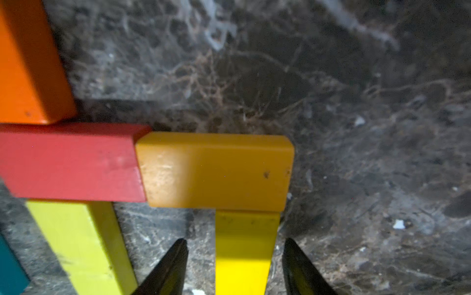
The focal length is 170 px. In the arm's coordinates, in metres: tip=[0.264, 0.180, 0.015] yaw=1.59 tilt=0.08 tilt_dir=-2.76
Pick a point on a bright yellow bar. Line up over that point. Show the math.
Bright yellow bar: pixel (244, 252)
Where the gripper would land: (234, 245)
Offset right in the image ≈ 0.005 m
Offset up in the image ≈ 0.007 m, ignoring height (the point only appears below the landing spot because of the viewpoint)
Image right, in the arm's axes = (cos(yaw), sin(yaw)) = (cos(1.59), sin(1.59)) = (-0.019, 1.000)
Image up, in the arm's axes = (-sin(yaw), cos(yaw)) = (-1.000, -0.019)
Move = offset right × image right + offset up × image up = 0.005 × (-0.019, 1.000) + 0.007 × (-1.000, -0.019) = (-0.007, 0.005) m
Target = tip + move = (0.264, 0.180) + (-0.007, 0.005) = (0.257, 0.185) m
Distance to move = √((-0.007)² + 0.005²) = 0.009 m
Lined up already (within 0.02 m)? 0.009 < 0.02, so yes
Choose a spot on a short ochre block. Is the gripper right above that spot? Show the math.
Short ochre block: pixel (216, 171)
Where the gripper would land: (234, 245)
Offset right in the image ≈ -0.007 m
Offset up in the image ≈ 0.049 m
Image right, in the arm's axes = (cos(yaw), sin(yaw)) = (cos(1.59), sin(1.59)) = (-0.019, 1.000)
Image up, in the arm's axes = (-sin(yaw), cos(yaw)) = (-1.000, -0.019)
Move = offset right × image right + offset up × image up = -0.007 × (-0.019, 1.000) + 0.049 × (-1.000, -0.019) = (-0.049, -0.008) m
Target = tip + move = (0.264, 0.180) + (-0.049, -0.008) = (0.215, 0.172) m
Distance to move = √((-0.049)² + (-0.008)²) = 0.050 m
Lined up (within 0.02 m)? 0.050 ≥ 0.02, so no
